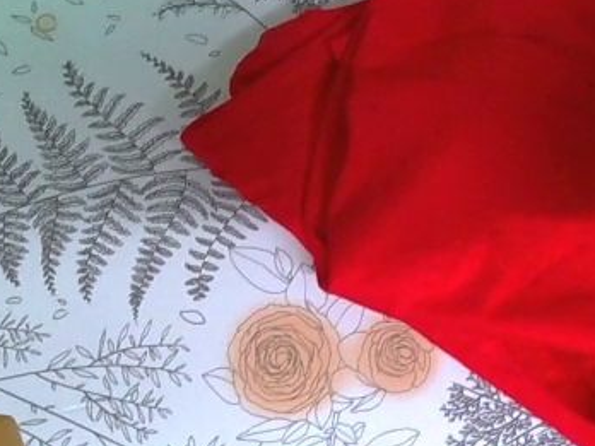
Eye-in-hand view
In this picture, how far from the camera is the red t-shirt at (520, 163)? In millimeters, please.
approximately 242 millimeters
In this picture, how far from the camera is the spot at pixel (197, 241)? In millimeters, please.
approximately 250 millimeters
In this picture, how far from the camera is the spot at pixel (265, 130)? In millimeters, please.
approximately 248 millimeters
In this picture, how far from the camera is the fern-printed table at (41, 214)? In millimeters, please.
approximately 249 millimeters
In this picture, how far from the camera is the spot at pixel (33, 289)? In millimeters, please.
approximately 243 millimeters
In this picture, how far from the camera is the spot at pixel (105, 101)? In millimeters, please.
approximately 259 millimeters
